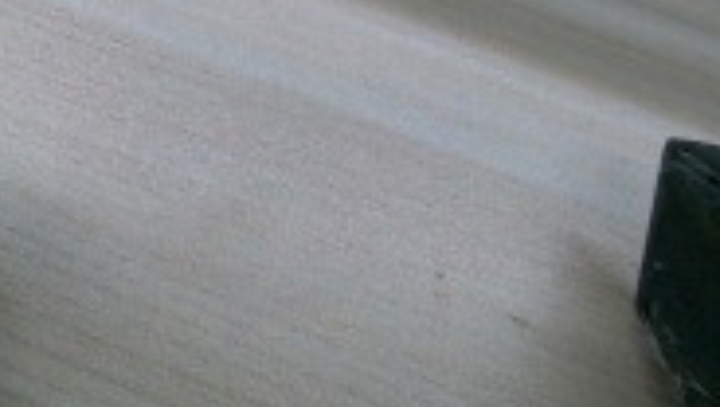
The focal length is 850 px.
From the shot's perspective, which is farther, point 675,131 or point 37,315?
point 675,131

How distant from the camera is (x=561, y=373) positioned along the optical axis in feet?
0.34

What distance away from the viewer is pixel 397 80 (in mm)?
117

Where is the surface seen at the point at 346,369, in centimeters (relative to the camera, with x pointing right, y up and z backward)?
(-0.2, -1.9, -10.1)

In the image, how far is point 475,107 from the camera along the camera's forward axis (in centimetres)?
11.7

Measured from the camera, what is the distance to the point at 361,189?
0.361 feet

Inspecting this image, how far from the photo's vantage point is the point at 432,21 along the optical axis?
122 mm

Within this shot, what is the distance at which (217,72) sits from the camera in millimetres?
114

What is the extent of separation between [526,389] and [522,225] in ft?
0.07

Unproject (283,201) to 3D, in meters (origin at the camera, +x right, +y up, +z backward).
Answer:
(-0.010, 0.000, -0.108)

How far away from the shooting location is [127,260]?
10.2 cm

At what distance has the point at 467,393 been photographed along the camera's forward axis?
0.334 feet

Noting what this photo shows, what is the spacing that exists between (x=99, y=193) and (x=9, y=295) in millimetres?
17

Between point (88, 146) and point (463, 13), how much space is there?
56 millimetres

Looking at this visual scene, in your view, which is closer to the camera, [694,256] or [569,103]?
[694,256]

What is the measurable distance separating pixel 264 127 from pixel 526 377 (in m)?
0.04

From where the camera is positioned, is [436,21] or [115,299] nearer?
[115,299]

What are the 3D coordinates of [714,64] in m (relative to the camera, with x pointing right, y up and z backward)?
(0.048, 0.020, -0.125)

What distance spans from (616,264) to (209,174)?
51 mm

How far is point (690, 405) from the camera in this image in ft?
0.34
